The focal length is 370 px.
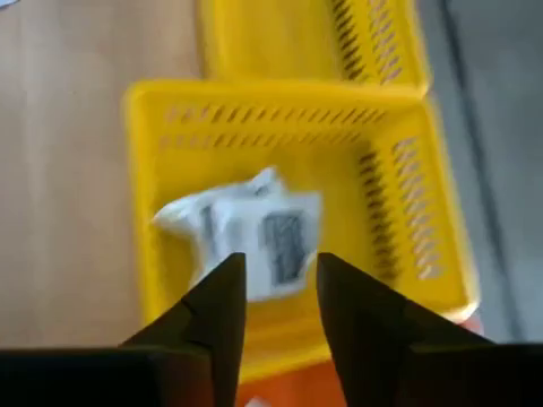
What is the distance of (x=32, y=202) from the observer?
16.1 centimetres

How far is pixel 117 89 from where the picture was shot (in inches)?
7.32

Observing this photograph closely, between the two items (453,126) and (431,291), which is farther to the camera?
(453,126)

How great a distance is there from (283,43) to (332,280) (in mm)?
184

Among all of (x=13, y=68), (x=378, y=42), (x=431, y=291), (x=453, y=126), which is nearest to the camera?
(x=13, y=68)

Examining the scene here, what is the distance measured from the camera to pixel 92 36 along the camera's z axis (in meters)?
0.185

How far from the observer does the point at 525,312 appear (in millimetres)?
1584

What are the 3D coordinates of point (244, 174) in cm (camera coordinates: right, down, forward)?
(-1.5, -1.6, 20.3)

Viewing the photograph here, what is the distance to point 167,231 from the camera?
0.177 m

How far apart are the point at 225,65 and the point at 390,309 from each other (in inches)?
4.63

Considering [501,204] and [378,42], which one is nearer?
[378,42]

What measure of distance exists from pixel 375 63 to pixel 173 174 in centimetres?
13.4

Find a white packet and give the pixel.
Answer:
[244,244]

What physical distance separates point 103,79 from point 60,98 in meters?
0.023

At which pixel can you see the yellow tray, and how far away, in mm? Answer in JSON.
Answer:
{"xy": [391, 215], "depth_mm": 216}

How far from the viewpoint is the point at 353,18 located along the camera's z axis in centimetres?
23.2

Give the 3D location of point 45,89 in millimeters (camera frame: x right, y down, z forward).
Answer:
(-110, -55, 172)

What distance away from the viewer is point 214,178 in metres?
0.195

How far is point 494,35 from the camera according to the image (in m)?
1.866
